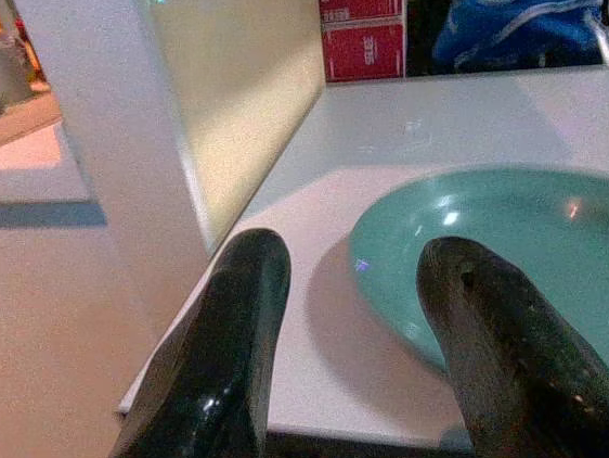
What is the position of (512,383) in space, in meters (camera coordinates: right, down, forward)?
(0.030, 0.022, 0.062)

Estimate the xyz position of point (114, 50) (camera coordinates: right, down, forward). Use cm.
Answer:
(-11.6, -10.9, 26.8)

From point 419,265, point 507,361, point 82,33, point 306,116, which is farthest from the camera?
point 306,116

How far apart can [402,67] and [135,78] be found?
1.961ft

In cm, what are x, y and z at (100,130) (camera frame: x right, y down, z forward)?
(-13.9, -6.7, 30.1)

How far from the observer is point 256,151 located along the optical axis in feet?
1.388

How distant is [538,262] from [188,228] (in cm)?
23.5

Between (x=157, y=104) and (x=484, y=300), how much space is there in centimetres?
25.7

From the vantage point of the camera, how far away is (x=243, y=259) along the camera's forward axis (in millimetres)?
80

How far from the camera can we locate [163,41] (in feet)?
0.871

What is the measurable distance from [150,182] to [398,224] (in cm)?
17.5

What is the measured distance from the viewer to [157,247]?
34.8cm

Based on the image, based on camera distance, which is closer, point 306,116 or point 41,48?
point 41,48

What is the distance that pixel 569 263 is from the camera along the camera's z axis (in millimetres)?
242

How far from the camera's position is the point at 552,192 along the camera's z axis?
0.289 meters

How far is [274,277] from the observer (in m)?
0.083

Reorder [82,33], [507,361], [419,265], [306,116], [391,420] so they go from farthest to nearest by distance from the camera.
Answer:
[306,116], [82,33], [391,420], [419,265], [507,361]

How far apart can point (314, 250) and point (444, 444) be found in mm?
155

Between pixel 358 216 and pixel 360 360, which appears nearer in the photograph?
pixel 360 360

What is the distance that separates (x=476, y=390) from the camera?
0.073 m

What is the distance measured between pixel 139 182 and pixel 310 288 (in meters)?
0.149

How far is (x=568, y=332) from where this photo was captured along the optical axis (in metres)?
0.062

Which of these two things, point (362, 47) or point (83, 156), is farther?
point (362, 47)
